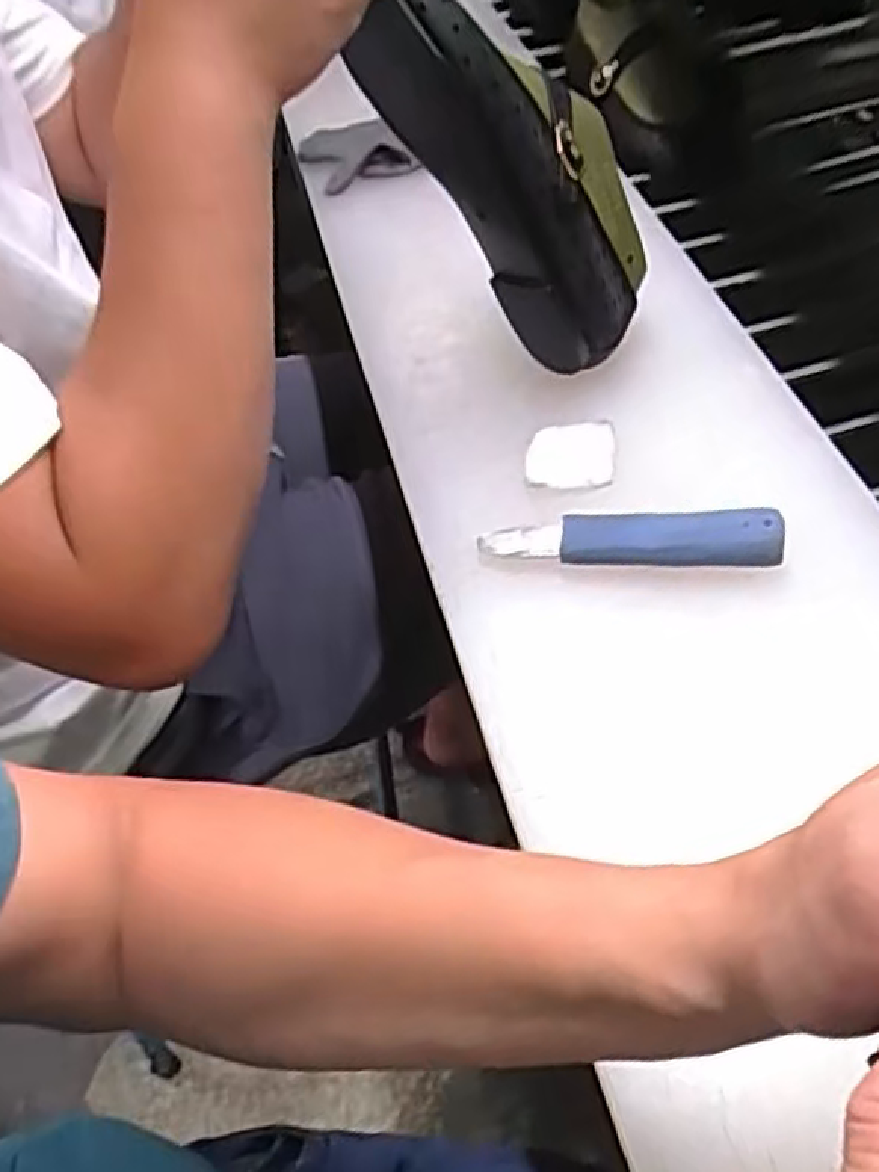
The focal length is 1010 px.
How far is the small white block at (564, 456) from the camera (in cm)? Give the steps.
Edges: (524, 456), (616, 456)
Actual span across the line of sight ~ 5.4 cm
Span in the image = 616 - 524 = 92 px
Distance from the camera = focal length * actual span / span in the image = 1010 * 5.4 / 92 = 59.3 cm
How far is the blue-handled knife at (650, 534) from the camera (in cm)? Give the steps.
Edges: (478, 538), (785, 538)
Actual span across the line of sight ~ 16.2 cm
Span in the image = 785 - 478 = 307 px
Distance from the camera = focal length * actual span / span in the image = 1010 * 16.2 / 307 = 53.3 cm
